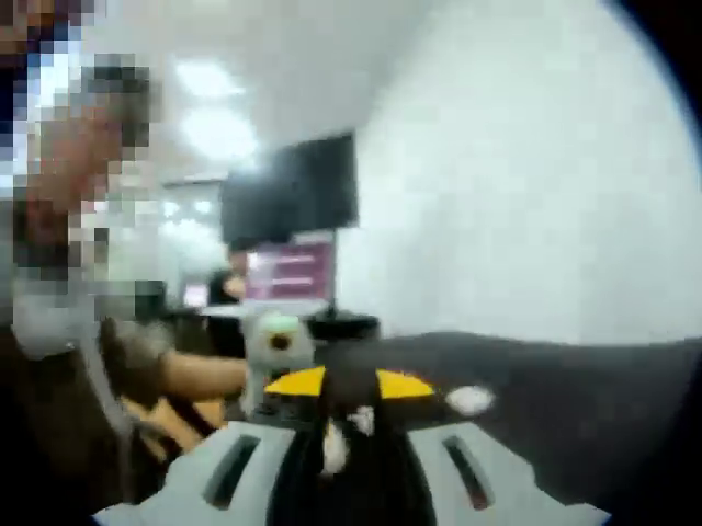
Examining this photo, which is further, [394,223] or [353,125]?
[353,125]

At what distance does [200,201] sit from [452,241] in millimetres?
2777

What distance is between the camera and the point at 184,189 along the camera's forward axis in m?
2.283

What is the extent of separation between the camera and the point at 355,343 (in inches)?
28.38

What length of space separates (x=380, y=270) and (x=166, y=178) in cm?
298.7

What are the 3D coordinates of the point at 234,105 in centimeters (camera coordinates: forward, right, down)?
(152.7, -104.3, -142.2)

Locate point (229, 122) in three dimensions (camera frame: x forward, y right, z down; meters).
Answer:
(1.724, -1.175, -1.383)

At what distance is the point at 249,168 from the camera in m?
0.903

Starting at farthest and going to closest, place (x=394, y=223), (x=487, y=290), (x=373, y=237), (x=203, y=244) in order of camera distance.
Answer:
(x=203, y=244), (x=373, y=237), (x=394, y=223), (x=487, y=290)

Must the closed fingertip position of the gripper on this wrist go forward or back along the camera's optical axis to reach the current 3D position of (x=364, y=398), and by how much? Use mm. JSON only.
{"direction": "forward", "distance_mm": 179}

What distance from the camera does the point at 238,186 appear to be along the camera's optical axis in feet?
3.011

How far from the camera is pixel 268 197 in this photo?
2.821ft

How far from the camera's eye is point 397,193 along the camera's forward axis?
126.8cm

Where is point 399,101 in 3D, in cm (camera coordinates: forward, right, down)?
(117.8, 30.9, -102.7)

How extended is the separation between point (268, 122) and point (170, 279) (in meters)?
1.997

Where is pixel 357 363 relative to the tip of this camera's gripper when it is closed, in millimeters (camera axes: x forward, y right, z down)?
(367, 3, 170)

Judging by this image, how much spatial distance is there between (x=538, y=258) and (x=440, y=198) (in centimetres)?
51.7

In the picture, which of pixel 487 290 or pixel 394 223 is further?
pixel 394 223

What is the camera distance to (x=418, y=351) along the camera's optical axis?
571mm

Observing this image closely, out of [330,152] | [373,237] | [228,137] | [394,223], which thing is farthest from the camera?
[228,137]

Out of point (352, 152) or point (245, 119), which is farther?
point (245, 119)

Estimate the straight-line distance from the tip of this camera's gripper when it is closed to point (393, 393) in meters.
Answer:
0.046

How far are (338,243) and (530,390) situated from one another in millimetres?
2303

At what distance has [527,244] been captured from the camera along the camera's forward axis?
51.6 cm

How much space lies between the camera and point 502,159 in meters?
0.569

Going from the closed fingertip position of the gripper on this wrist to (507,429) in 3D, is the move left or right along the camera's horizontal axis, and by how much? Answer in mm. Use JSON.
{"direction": "right", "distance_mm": 158}

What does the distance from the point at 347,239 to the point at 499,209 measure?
161.2cm
